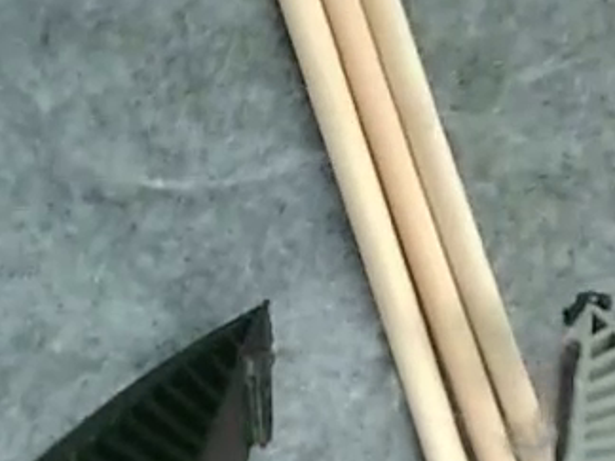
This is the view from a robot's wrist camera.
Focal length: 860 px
| the chopsticks @ column 357, row 112 distance to camera | 5.1 inches |
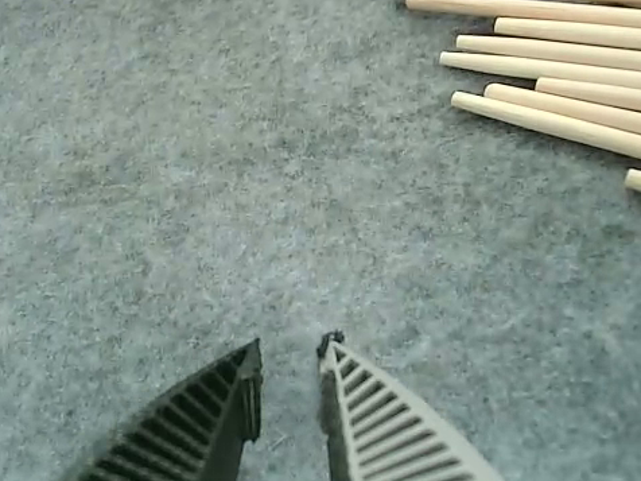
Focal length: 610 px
| the loose chopsticks @ column 575, row 68 distance to camera | 7.1 inches |
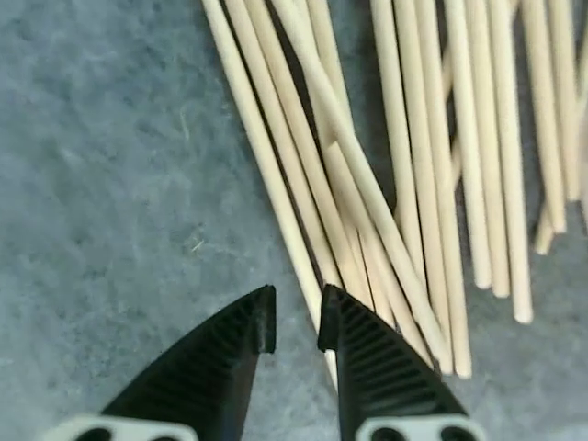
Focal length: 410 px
| the spot at pixel column 186, row 280 distance to camera | 5.7 inches |
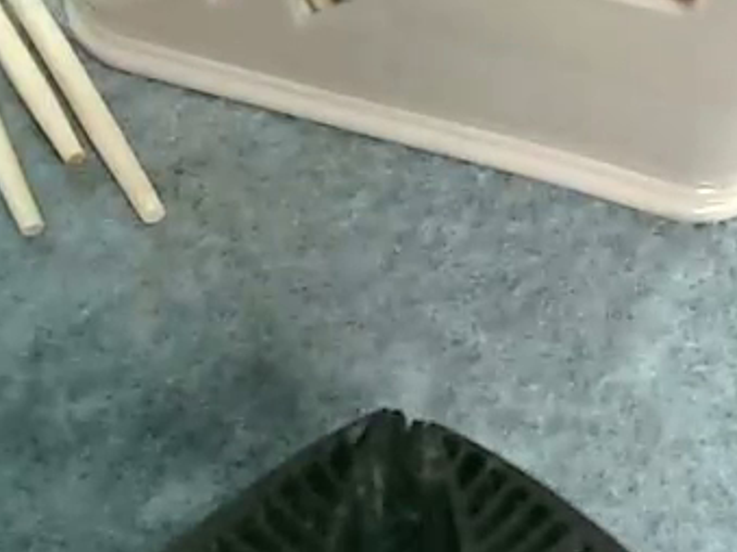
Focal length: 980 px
| the spot at pixel column 133, row 166 distance to camera | 7.3 inches |
